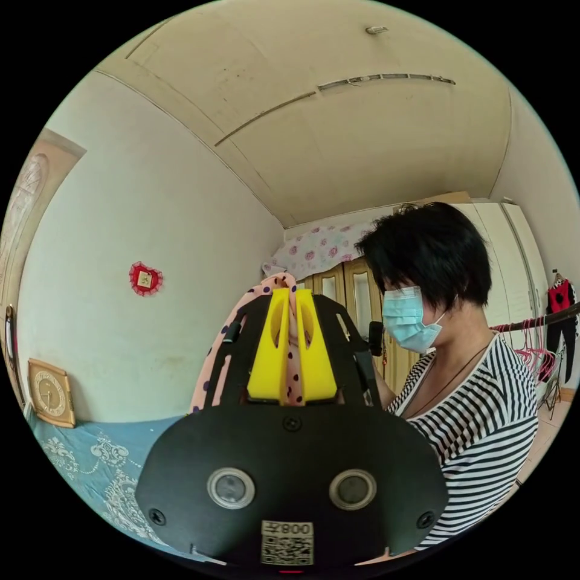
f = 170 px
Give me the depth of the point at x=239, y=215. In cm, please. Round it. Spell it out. Two hundred two centimetres.
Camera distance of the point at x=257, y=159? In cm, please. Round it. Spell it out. One hundred fifty-five centimetres.
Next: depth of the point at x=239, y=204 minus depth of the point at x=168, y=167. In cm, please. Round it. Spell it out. Ninety-seven centimetres.
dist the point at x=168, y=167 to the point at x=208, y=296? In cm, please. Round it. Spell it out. One hundred thirty-six centimetres.
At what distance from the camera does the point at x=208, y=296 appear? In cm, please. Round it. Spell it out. One hundred sixty-two centimetres.
